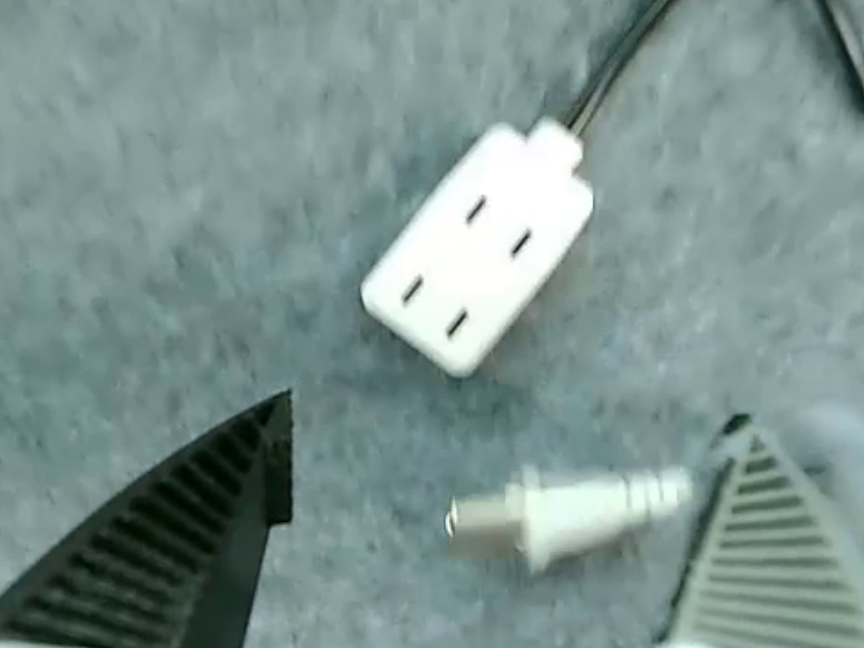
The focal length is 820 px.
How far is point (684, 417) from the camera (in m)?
0.189
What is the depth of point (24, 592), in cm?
8.6
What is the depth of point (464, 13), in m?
0.185
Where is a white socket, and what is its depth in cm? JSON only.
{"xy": [479, 272], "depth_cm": 17.3}
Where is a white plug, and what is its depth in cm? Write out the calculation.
Location: (570, 516)
Edge pixels: (457, 551), (648, 471)
Size in pixels = sqrt((648 - 457)^2 + (551 - 471)^2) = 207 px
Real size ≈ 4.8 cm
Distance from the camera = focal length * real size / size in pixels = 820 * 4.8 / 207 = 19.0 cm
